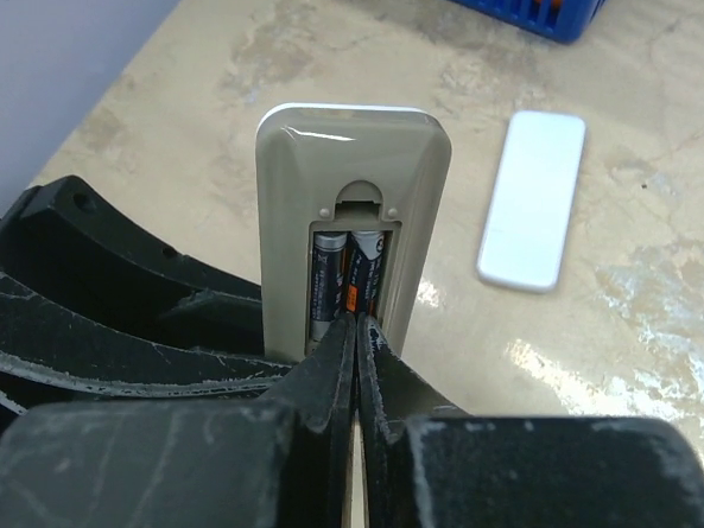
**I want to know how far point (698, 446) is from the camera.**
Approximately 27.1 centimeters.

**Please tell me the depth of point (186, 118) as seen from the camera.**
Approximately 44.3 centimeters.

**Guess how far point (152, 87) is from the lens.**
Approximately 46.6 centimeters.

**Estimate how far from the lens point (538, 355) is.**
Approximately 30.8 centimeters.

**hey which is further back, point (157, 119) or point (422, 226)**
Point (157, 119).

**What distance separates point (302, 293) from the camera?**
Approximately 13.1 centimeters.

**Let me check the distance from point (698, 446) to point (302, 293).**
Approximately 28.1 centimeters.

